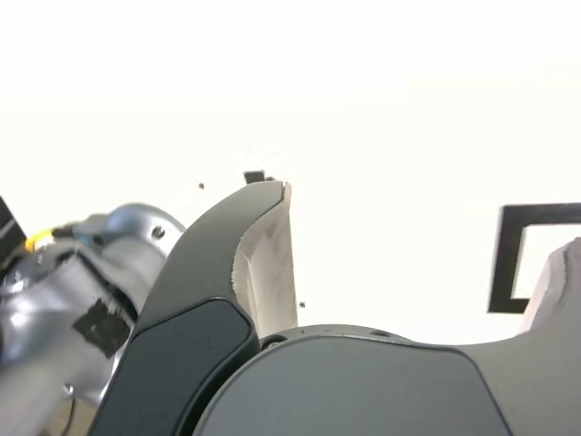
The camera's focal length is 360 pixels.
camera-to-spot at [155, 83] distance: 26.8 centimeters
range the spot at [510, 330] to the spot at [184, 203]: 31.0 centimeters
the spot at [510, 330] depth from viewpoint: 30.8 centimeters
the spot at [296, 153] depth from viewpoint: 27.1 centimeters
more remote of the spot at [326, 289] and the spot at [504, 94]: the spot at [326, 289]
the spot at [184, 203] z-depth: 32.0 centimeters
